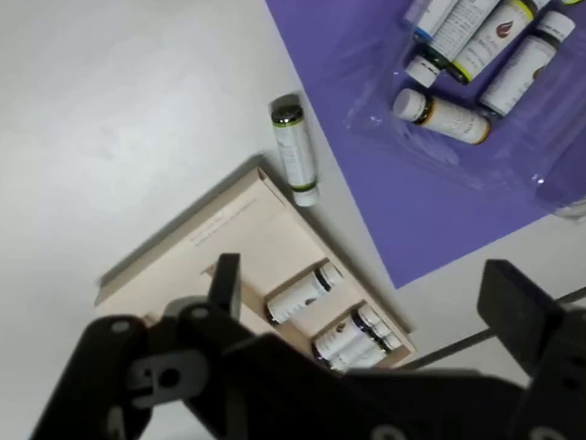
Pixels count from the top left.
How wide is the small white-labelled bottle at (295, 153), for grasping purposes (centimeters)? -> 2.5
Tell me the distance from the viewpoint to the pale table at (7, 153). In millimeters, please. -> 316
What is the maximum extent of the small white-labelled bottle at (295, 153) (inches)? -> 3.5
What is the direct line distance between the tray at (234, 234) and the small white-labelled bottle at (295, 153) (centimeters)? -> 8.1
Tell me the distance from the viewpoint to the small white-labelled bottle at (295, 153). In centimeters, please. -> 33.3
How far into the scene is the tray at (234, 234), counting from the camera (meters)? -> 0.357
